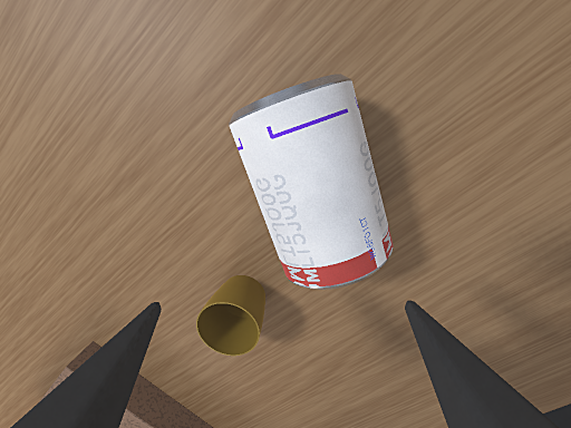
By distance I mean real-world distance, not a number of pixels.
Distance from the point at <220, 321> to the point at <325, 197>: 16.4 centimeters
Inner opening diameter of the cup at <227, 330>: 4.8 centimeters
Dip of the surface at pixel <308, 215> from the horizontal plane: 6 degrees
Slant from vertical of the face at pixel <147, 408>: 0 degrees
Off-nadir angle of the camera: 20 degrees
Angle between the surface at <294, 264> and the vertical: 53 degrees
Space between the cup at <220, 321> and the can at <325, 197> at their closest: 4.3 centimeters
